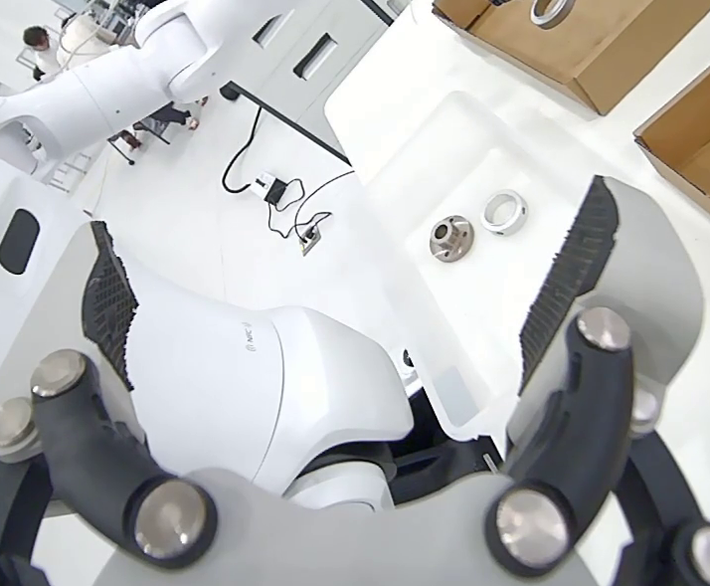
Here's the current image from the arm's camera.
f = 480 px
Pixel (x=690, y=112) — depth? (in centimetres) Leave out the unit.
35.0
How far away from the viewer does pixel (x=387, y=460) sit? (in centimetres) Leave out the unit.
58.5
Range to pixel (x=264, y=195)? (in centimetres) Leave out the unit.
272.9
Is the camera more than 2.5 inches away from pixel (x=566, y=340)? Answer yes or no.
yes
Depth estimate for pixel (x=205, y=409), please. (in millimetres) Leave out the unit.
451
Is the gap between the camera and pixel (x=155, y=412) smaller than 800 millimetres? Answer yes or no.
yes
